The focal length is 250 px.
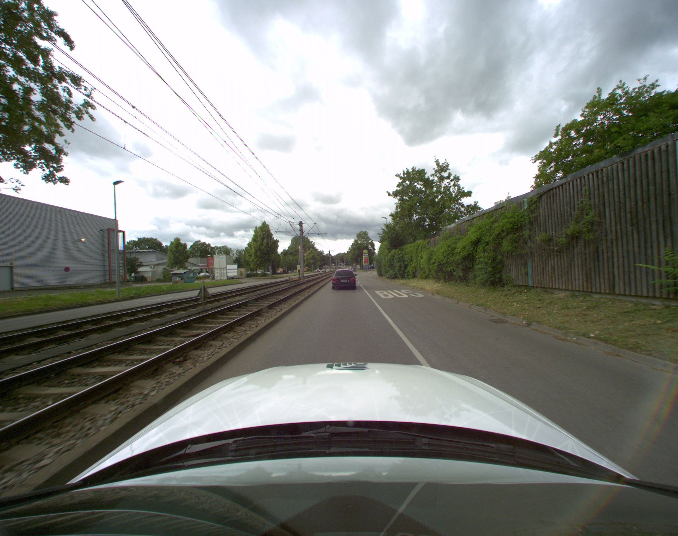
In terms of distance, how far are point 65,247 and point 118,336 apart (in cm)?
3593

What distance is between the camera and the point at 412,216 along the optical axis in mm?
27617

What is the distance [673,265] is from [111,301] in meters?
24.7

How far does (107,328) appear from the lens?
6902 millimetres

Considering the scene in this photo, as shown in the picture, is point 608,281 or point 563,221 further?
point 563,221

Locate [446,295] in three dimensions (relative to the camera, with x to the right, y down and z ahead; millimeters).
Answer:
(4773, 1334, 11792)

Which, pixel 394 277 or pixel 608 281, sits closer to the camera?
pixel 608 281

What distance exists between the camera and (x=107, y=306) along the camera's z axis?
48.2 feet

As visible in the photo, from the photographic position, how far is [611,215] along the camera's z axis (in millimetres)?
5952

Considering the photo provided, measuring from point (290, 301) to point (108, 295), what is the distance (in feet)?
52.9

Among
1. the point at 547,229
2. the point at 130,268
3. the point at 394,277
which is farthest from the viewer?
the point at 130,268

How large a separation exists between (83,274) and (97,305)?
22964mm

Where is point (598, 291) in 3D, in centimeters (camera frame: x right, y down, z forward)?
(661, 65, 657)

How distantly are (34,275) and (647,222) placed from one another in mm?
43410

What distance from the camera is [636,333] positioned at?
14.6 ft

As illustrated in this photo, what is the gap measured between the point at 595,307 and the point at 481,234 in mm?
5134

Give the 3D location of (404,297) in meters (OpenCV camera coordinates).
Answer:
(3.03, 1.53, 12.62)

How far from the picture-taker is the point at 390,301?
37.2ft

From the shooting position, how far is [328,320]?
756 cm

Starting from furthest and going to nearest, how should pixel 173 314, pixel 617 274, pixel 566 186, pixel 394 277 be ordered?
pixel 394 277, pixel 173 314, pixel 566 186, pixel 617 274

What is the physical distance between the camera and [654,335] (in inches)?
168

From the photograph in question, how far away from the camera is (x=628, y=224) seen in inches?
221
